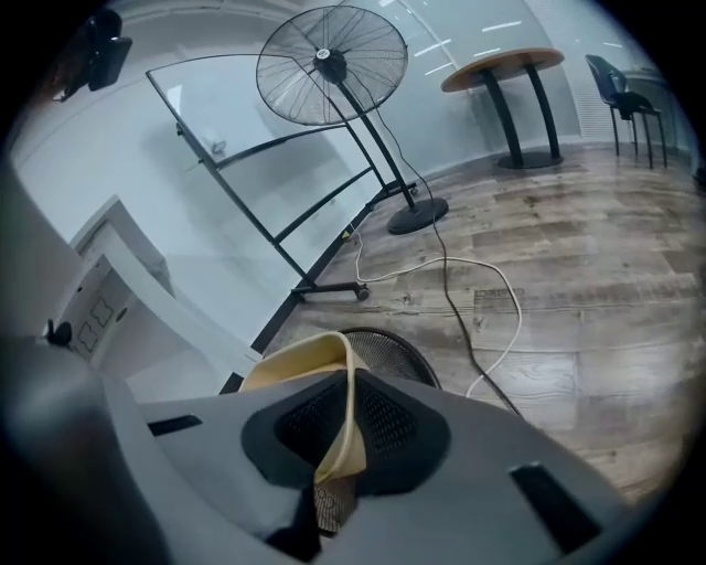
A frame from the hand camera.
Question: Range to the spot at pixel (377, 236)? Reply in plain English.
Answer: Measured from the camera, the spot at pixel (377, 236) is 111.5 cm away.

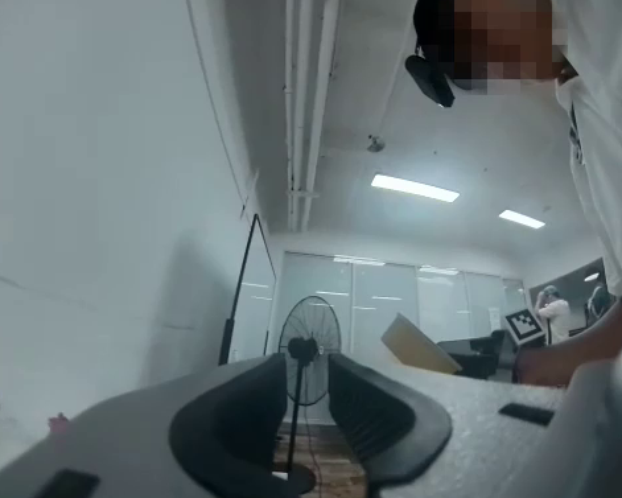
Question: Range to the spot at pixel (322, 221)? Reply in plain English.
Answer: Measured from the camera, the spot at pixel (322, 221) is 334.8 cm away.

